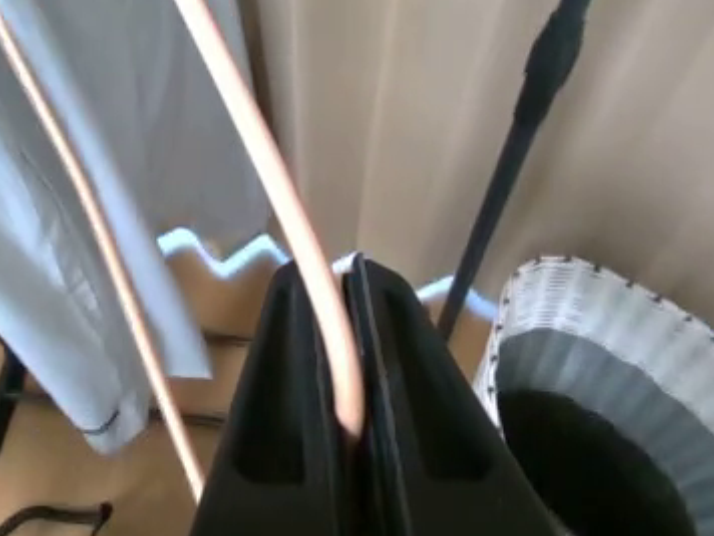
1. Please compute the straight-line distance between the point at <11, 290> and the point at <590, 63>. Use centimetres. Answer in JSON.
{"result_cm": 65.6}
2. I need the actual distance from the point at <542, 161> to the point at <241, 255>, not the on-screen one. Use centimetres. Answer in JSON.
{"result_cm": 52.0}
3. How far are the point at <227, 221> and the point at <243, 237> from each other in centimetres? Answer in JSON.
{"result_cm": 5.6}
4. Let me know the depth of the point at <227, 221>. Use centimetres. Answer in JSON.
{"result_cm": 104.0}
